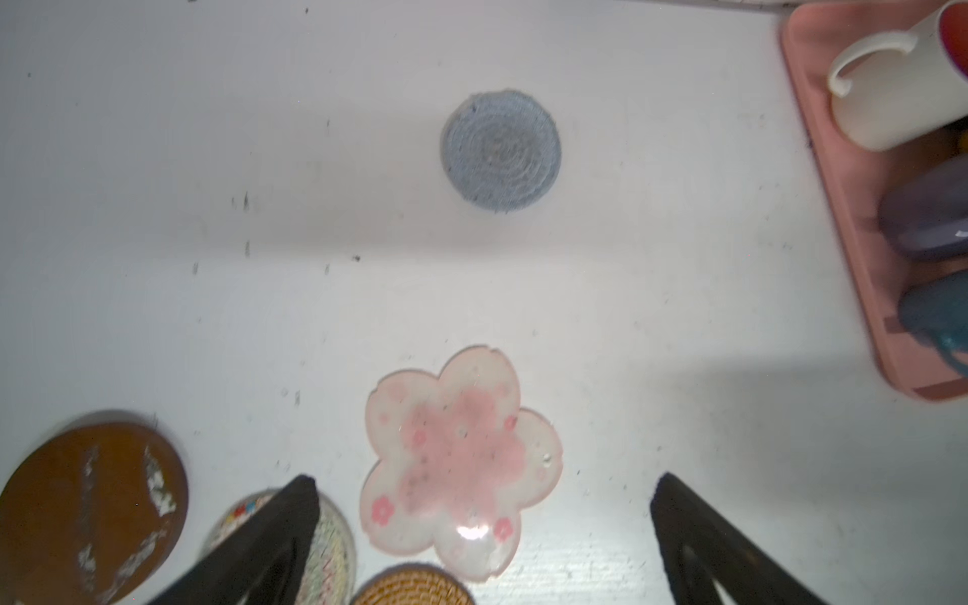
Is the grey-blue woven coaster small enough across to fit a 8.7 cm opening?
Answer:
no
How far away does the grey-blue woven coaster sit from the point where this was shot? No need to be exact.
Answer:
Maybe 30 cm.
